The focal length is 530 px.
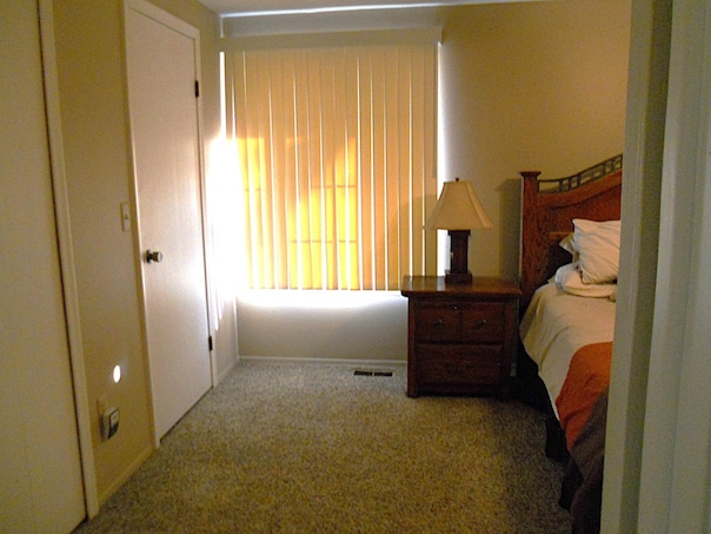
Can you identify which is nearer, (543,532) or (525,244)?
(543,532)

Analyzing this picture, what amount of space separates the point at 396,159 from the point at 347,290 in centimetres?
93

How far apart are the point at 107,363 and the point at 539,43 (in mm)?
2998

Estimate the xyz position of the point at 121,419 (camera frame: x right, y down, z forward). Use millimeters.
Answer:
(-1017, 661, 2289)

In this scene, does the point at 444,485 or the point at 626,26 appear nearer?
the point at 444,485

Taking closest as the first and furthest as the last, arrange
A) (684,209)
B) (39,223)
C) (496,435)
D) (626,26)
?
(684,209) → (39,223) → (496,435) → (626,26)

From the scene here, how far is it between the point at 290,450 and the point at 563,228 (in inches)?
81.6

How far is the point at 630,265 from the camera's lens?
20.2 inches

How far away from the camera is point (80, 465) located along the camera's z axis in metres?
2.02

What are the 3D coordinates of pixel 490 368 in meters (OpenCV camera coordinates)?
(0.78, 0.59, 3.07)

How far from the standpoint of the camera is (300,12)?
338cm

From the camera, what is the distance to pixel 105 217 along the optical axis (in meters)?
2.17

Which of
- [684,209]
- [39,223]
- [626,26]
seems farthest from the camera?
[626,26]

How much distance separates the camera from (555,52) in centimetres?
325

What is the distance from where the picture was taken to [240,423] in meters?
2.82

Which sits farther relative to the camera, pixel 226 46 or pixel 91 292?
pixel 226 46

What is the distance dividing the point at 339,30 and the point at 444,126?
915mm

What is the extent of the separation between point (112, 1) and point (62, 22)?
1.27 ft

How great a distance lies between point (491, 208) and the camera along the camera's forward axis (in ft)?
11.3

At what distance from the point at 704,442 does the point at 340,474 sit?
2129 mm

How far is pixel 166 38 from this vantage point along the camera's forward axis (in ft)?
8.78

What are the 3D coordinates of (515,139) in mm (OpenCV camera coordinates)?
(1014, -809, 3353)

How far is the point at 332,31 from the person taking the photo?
3366mm
